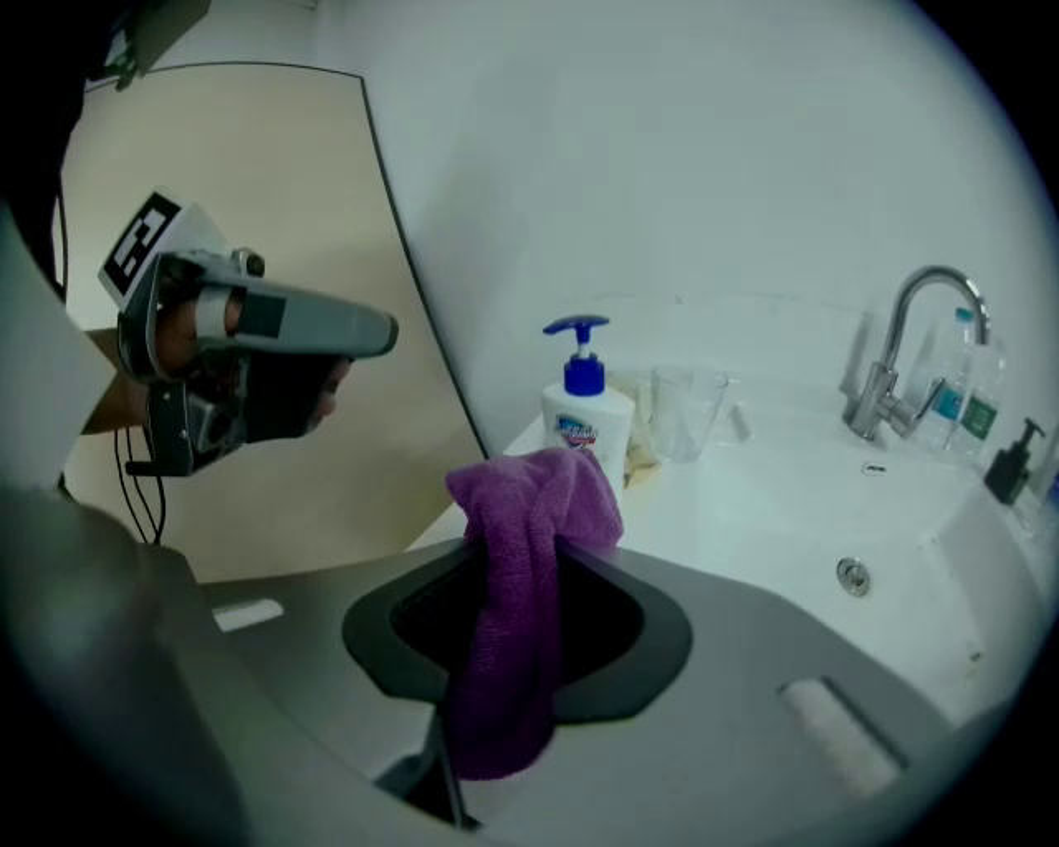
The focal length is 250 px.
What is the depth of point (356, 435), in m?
0.448
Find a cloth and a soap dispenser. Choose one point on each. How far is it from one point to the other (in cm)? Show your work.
Cloth: pixel (520, 502), depth ≈ 10.3 cm
Soap dispenser: pixel (586, 416), depth ≈ 17.5 cm
Offset in the image plane ≈ 5.8 cm
Depth offset = 17.5 − 10.3 = 7.2 cm
Straight-line distance = √(offset in the image plane² + depth offset²) = √(5.8² + 7.2²) = 9.2 cm
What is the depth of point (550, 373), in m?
0.502
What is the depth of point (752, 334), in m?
0.294
